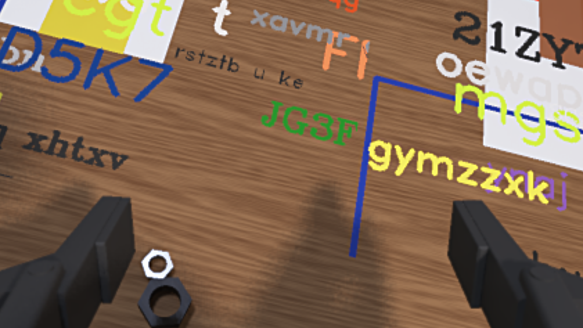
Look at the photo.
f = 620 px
The spot at 251,195 and the nut seen at 158,287 sit about 5.2 centimetres from each other.
From the viewpoint of this photo, the nut seen at 158,287 is 21.6 centimetres away.
The spot at 366,223 lies at a distance from the spot at 190,118 of about 8.4 centimetres.
Seen from the camera, the spot at 76,195 lies at a depth of 23.2 centimetres.
The Euclidean distance from the spot at 461,98 to the spot at 387,184 measures 6.0 centimetres.
The spot at 190,118 sits 25.4 centimetres from the camera.
The range from the camera to the spot at 366,223 is 25.0 centimetres.
